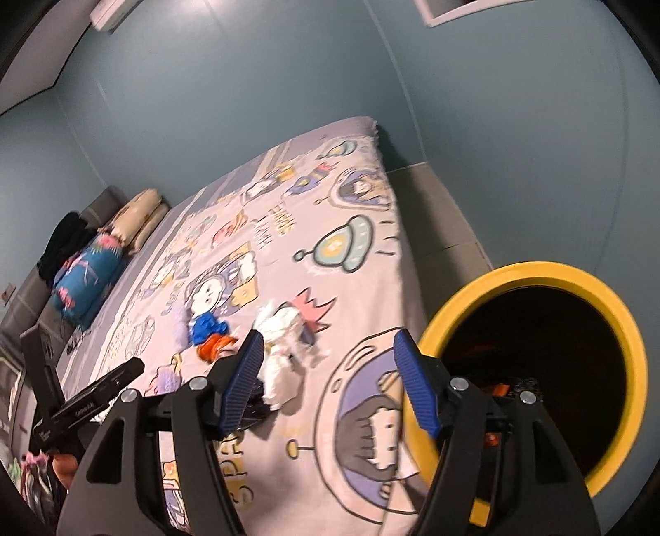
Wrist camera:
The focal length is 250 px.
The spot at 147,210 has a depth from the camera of 159 centimeters.
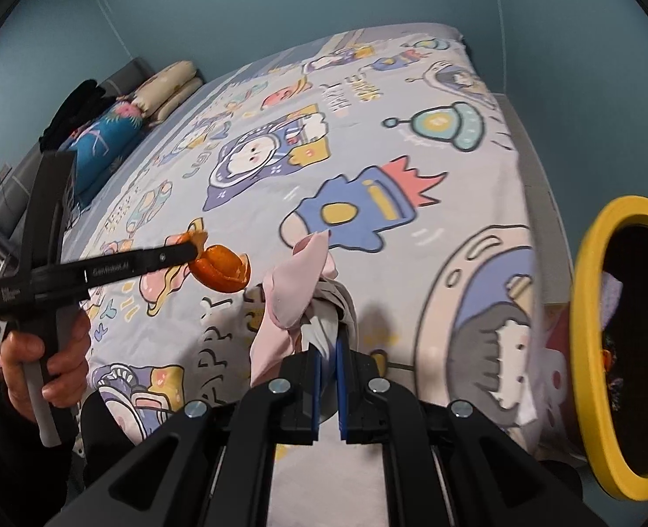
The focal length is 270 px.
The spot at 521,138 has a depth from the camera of 90 centimeters.
